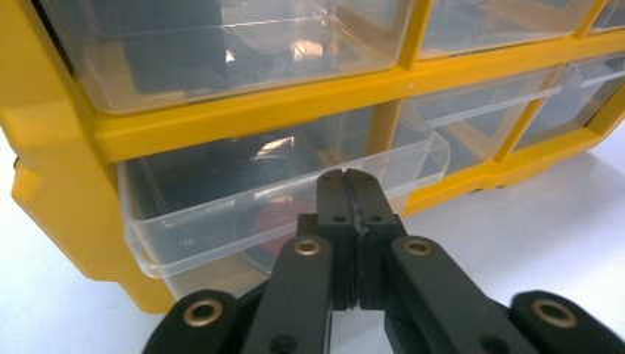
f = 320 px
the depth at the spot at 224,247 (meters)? approx. 0.093 m
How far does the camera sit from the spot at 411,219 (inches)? approx. 9.1 in
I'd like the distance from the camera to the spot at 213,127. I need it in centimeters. approx. 10.8 cm
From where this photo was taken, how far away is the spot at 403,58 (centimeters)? approx. 13.4 cm
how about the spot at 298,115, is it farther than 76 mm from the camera yes
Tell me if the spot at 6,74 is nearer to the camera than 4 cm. no
